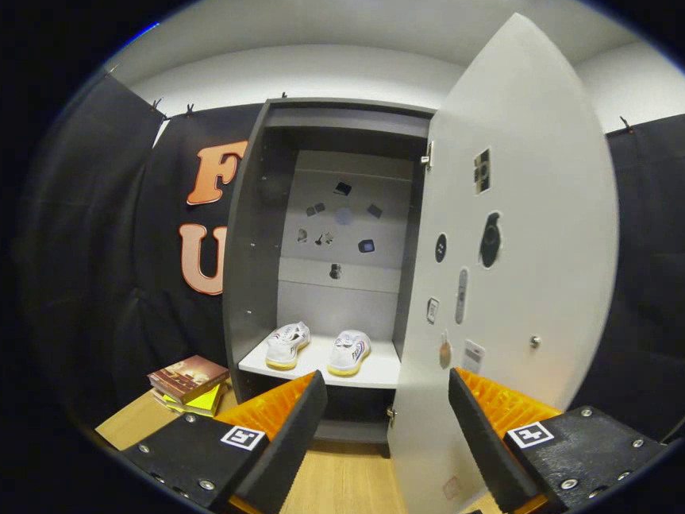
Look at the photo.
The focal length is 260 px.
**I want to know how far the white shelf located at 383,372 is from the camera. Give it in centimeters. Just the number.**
50.6

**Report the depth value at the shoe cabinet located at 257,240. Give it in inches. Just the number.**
22.1

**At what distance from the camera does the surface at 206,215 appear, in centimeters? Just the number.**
88.5

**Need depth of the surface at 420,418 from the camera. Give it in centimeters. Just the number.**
30.2

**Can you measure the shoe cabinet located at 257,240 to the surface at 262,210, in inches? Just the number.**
3.0

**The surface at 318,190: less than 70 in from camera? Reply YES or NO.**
YES.

